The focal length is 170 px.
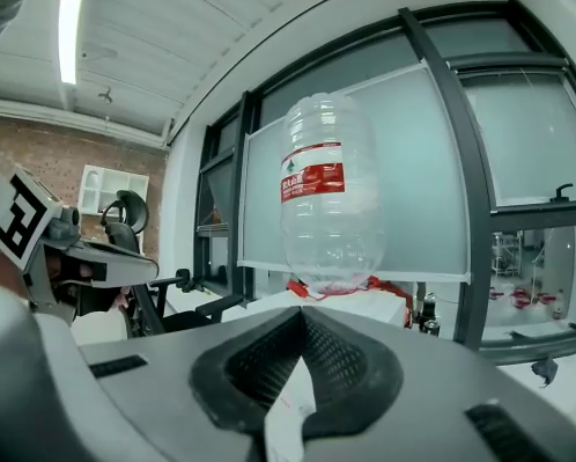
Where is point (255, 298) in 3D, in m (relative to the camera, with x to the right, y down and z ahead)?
(-0.314, 0.632, 1.607)

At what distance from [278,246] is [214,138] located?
6.178 feet

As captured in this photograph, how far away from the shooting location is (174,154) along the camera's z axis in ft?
7.474

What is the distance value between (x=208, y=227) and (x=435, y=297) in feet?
6.760

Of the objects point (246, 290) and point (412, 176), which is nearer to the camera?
point (412, 176)

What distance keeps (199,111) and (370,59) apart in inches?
78.91

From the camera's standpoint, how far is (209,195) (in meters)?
2.009

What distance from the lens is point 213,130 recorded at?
214.1cm

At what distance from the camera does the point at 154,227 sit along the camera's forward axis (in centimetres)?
247.2

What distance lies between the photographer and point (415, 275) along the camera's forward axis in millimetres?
697

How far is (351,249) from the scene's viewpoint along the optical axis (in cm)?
29.1

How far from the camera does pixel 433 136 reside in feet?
2.007

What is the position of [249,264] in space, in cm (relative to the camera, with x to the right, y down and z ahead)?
(-32.9, 28.5, 147.4)

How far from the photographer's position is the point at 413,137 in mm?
677

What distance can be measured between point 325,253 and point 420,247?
0.672 m

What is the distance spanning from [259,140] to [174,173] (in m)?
1.475

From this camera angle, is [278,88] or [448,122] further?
[278,88]

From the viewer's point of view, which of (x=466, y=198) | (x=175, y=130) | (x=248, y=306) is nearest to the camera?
(x=248, y=306)

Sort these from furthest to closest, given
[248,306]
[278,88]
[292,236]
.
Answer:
[278,88] → [248,306] → [292,236]

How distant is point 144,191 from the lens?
225.0 centimetres

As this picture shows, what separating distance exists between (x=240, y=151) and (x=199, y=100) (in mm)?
1024

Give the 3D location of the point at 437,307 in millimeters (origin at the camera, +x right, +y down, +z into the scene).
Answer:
(779, 423, 704)

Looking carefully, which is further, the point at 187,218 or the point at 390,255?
the point at 187,218
